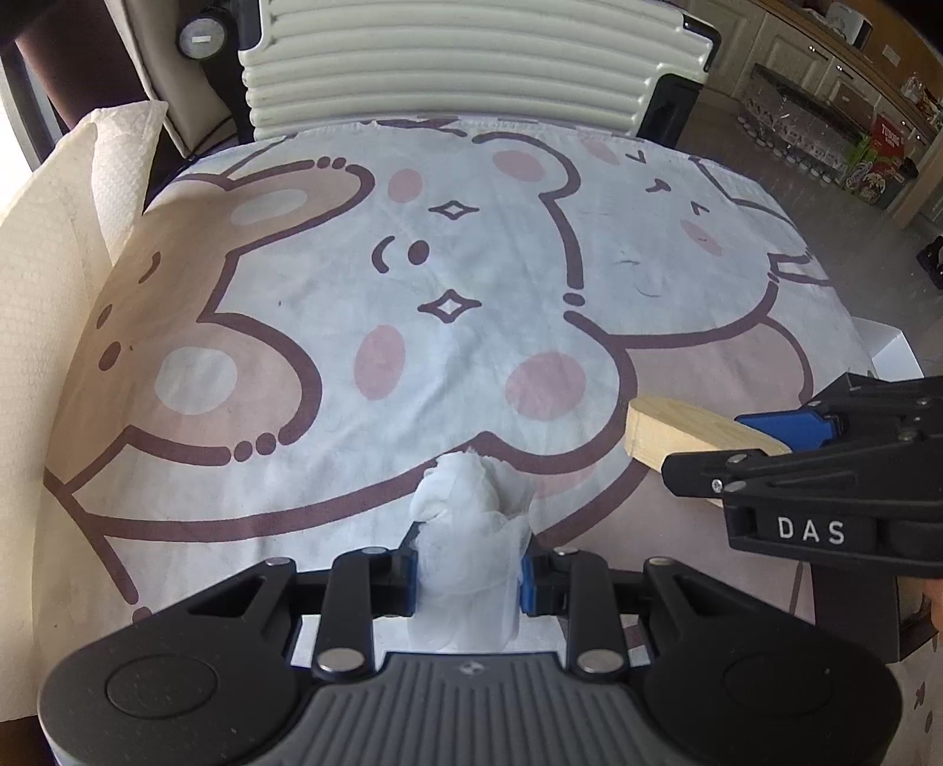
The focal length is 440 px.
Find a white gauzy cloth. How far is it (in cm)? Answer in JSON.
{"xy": [472, 501], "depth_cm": 13.4}
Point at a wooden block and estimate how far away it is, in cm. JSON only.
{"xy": [663, 426], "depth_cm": 18.3}
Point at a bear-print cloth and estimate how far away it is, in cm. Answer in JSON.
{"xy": [335, 307], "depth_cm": 25.7}
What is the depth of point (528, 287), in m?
0.275
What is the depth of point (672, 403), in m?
0.204
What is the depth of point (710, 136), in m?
0.852
